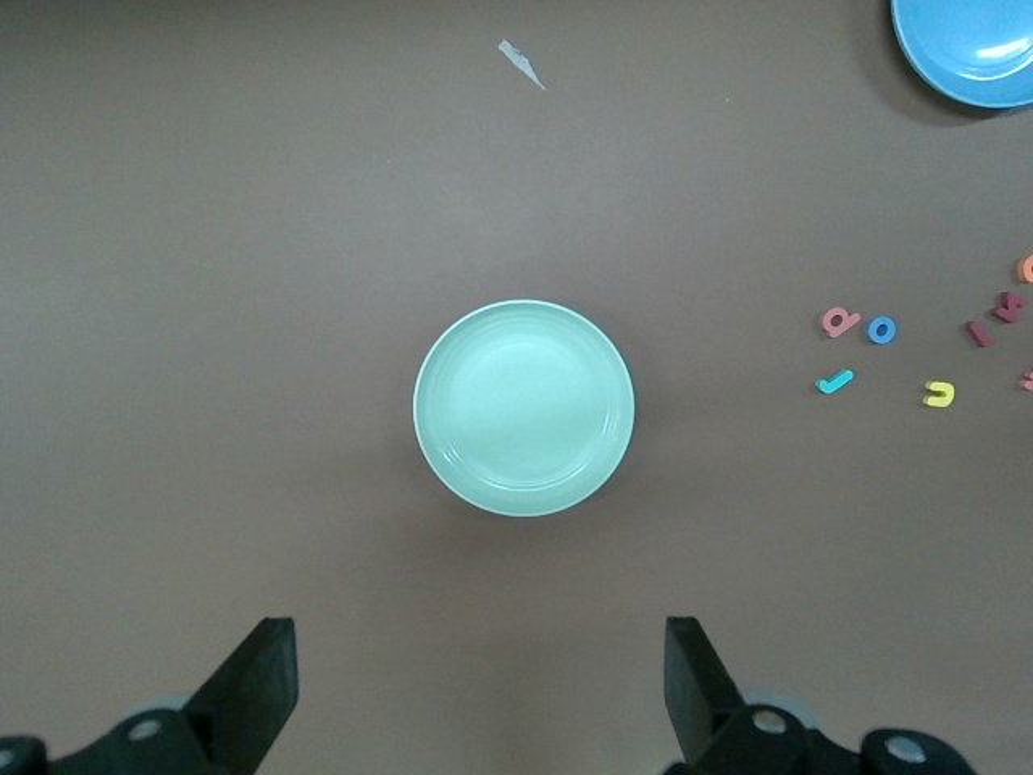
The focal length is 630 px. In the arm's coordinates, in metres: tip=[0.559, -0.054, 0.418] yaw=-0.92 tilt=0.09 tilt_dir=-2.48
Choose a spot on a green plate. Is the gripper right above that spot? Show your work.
Green plate: at (525, 399)
Going straight down, the gripper lands at: (509, 379)
Gap right in the image ≈ 0.014 m
Gap up in the image ≈ -0.018 m
Image right, in the arm's axes = (cos(yaw), sin(yaw)) = (cos(-0.92), sin(-0.92)) = (0.606, -0.796)
Image up, in the arm's axes = (-sin(yaw), cos(yaw)) = (0.796, 0.606)
Move = gap right × image right + gap up × image up = 0.014 × (0.606, -0.796) + (-0.018) × (0.796, 0.606) = (-0.006, -0.022) m
Goal = tip + move = (0.559, -0.054) + (-0.006, -0.022) = (0.553, -0.076) m
Length of the move = √((-0.006)² + (-0.022)²) = 0.023 m
Lined up (within 0.02 m)? 0.023 ≥ 0.02, so no
